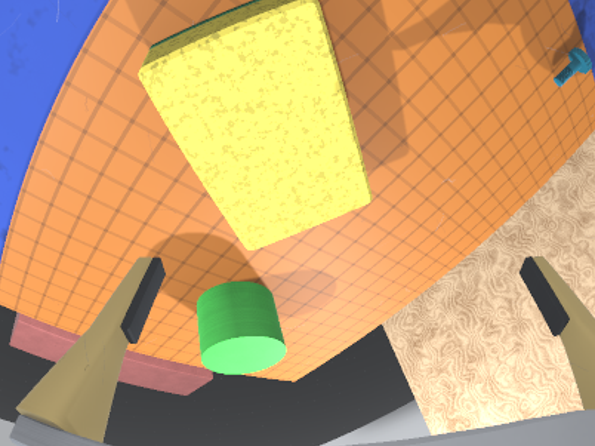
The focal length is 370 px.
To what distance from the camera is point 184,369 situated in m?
1.402

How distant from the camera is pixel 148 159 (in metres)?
0.178

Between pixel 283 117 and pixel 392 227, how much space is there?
14.6 centimetres

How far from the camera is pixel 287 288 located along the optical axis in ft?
0.919

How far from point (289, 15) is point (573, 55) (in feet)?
0.674

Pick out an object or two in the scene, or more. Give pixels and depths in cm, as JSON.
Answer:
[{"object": "sponge", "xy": [262, 116], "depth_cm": 14.1}, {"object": "bolt", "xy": [576, 64], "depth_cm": 18.0}, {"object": "cylinder", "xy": [239, 328], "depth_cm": 23.3}]

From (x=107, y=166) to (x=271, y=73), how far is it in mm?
105

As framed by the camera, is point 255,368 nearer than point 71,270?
No

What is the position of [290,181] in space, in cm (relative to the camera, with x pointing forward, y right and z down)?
(16.7, -0.3, -1.9)

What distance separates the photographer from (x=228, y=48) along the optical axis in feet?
0.388

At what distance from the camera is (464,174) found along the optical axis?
0.240m

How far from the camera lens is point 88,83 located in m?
0.142

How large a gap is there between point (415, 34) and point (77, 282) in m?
0.264

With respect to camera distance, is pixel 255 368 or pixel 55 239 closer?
pixel 55 239

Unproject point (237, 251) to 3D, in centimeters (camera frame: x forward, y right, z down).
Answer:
(23.9, -3.9, 1.9)

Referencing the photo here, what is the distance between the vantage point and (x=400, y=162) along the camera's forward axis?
0.218m

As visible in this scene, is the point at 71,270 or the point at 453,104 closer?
the point at 453,104

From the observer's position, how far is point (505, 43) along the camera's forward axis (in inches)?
6.84
